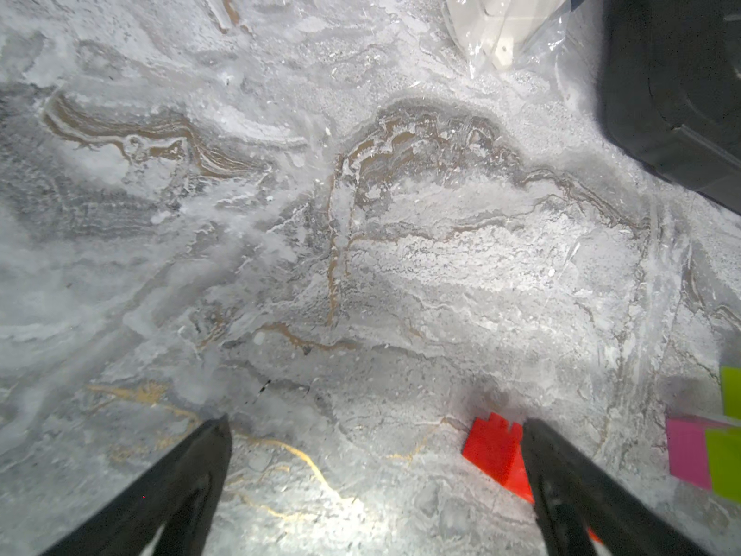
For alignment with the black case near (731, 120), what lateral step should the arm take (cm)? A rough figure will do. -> Right 19cm.
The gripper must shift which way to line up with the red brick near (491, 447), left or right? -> Right.
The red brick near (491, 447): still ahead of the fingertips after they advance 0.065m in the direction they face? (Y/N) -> N.
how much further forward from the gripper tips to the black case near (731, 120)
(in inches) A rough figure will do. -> 5in.
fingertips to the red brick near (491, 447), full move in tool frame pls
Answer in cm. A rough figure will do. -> Right 5cm; down 5cm; forward 3cm.
